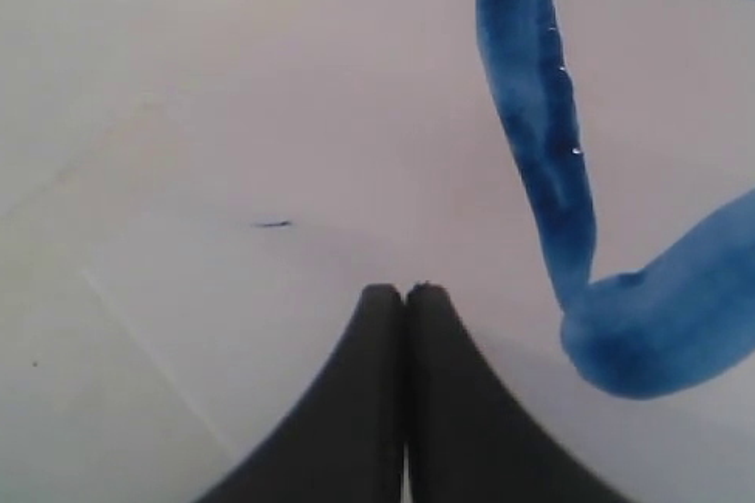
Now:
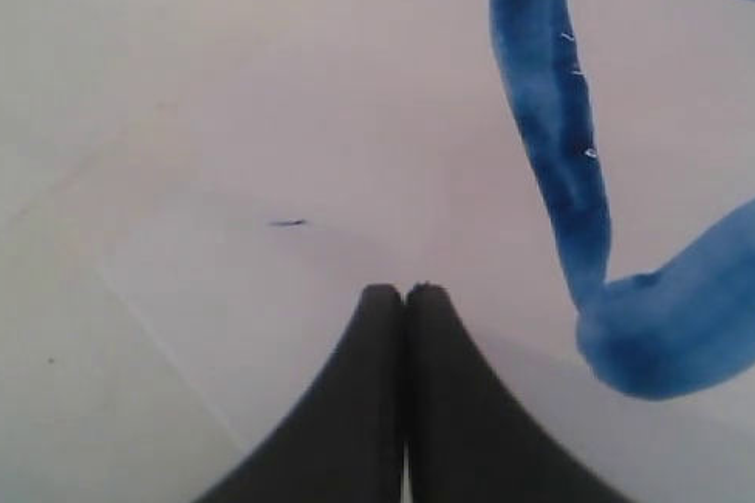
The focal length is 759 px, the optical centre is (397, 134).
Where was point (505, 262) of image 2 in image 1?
[490, 262]
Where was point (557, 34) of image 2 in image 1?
[543, 34]
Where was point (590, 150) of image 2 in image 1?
[575, 149]
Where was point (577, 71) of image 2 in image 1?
[562, 71]
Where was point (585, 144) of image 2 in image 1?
[570, 143]
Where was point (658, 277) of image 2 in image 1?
[642, 276]
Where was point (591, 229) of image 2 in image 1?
[576, 229]
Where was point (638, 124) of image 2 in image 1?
[623, 124]
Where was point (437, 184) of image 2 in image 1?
[422, 185]
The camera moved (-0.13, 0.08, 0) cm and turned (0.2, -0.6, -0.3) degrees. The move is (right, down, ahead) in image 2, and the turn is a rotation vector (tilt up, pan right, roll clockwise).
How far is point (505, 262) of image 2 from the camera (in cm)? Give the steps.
Match in image 1: (490, 262)
Lens distortion: small
Without the rotation = (490, 262) rotated by (-0.2, 0.6, 0.3) degrees = (497, 265)
Parallax in x = 497 - 505 = -8 px, too small to triangulate
Depth ≈ 15.0 cm
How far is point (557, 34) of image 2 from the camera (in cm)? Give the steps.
Match in image 1: (543, 34)
Lens distortion: small
Without the rotation = (543, 34) rotated by (-0.2, 0.6, 0.3) degrees = (552, 37)
Parallax in x = 552 - 557 = -5 px, too small to triangulate
Depth ≈ 17.9 cm
